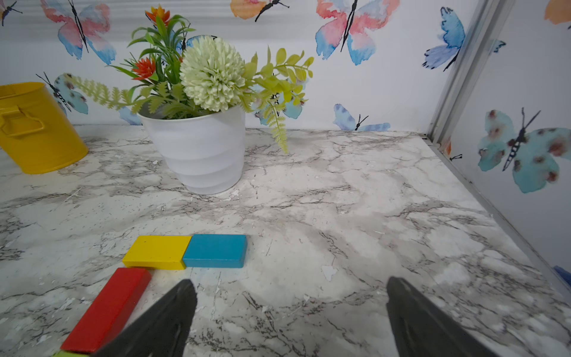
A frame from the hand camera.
the white flower pot at (201, 145) vertical misalignment, end effector frame: 15 mm up
required lateral move for the light-blue block at (213, 250): Left
the white flower pot at (201, 145) range from camera: 231 mm
the light-blue block at (213, 250) depth along approach from the jaw tips: 91 mm
lateral correction for the white flower pot at (201, 145): Left
